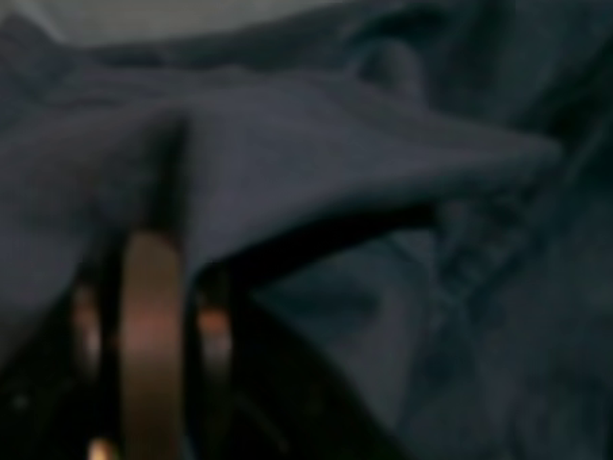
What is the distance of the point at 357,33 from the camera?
0.170m

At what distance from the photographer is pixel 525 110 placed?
0.166m

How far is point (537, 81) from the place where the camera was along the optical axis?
16.7 centimetres

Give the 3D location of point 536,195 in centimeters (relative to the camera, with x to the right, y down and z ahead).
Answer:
(4.3, -0.6, 15.6)

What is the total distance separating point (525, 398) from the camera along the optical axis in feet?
0.489

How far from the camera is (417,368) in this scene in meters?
0.147

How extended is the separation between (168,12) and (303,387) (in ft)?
0.530

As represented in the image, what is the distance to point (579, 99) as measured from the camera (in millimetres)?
162

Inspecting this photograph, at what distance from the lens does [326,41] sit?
0.170 m

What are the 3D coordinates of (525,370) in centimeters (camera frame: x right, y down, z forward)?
(4.1, 2.7, 15.1)

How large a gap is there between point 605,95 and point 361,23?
50 millimetres

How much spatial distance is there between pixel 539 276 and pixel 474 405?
0.093 feet

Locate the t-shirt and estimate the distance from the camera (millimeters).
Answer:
(520, 278), 154 millimeters

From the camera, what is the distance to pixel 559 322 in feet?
0.504
